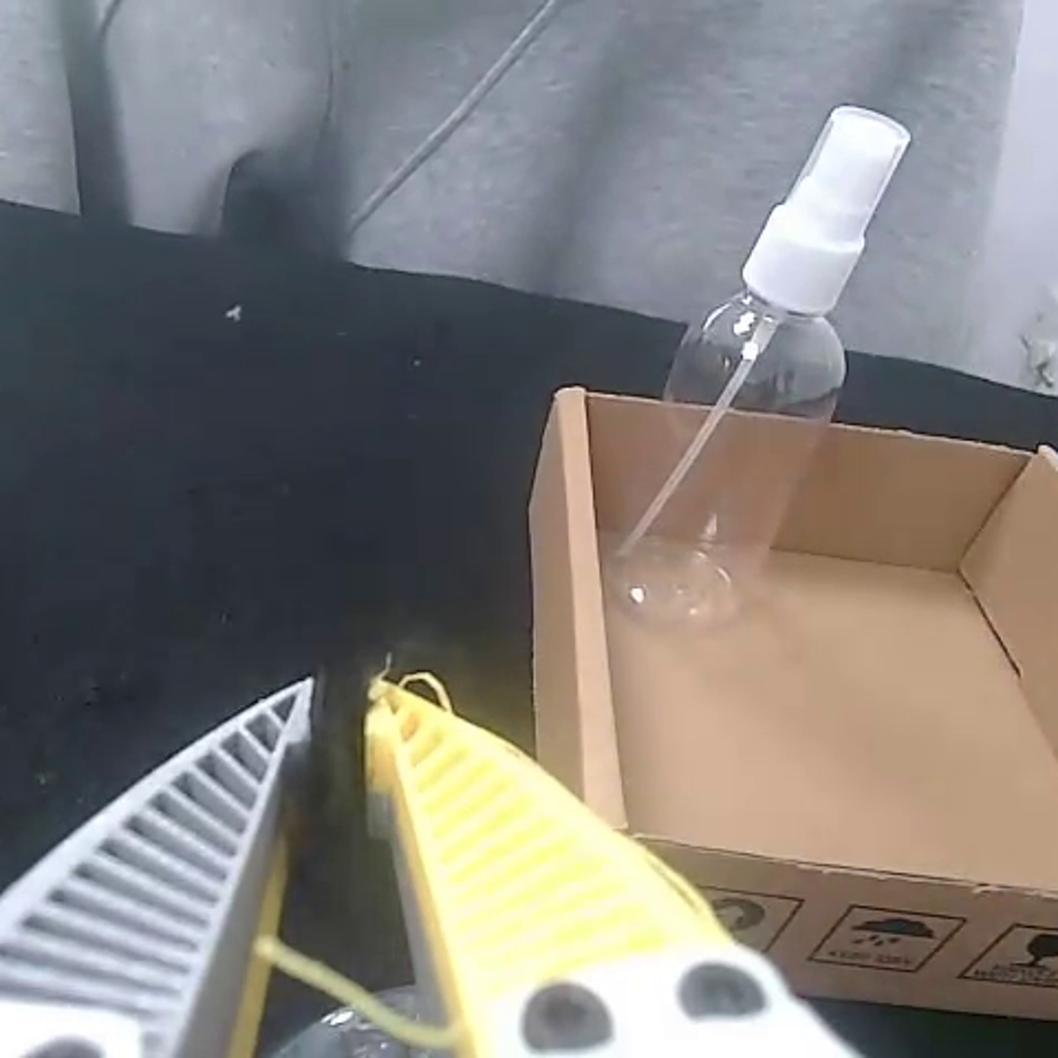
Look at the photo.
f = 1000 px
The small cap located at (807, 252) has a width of 2 cm.
